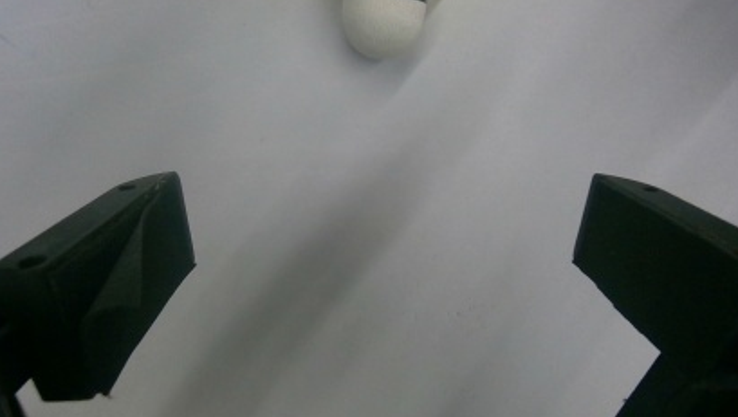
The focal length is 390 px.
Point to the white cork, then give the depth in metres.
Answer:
[383, 22], 0.118 metres

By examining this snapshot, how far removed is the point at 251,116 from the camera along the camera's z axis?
5.35 inches

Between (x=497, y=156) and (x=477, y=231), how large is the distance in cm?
3.1

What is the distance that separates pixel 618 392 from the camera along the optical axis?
0.183 metres

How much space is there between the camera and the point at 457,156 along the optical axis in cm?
15.4

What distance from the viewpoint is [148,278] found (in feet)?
0.238

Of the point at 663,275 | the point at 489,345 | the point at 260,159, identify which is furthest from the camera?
the point at 489,345

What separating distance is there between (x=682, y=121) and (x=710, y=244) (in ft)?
0.502

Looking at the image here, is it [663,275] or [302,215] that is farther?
[302,215]

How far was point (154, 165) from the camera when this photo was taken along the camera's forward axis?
0.131 metres

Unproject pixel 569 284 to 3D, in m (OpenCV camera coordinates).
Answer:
(0.088, 0.033, 0.171)

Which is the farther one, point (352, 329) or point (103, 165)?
point (352, 329)

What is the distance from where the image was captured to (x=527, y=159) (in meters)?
0.161

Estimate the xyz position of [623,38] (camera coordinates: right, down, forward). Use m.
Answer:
(0.107, -0.071, 0.164)

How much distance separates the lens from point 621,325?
7.08 inches

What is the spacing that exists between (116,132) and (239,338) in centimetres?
8.2

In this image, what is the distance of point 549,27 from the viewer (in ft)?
0.514

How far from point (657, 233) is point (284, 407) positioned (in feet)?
0.448
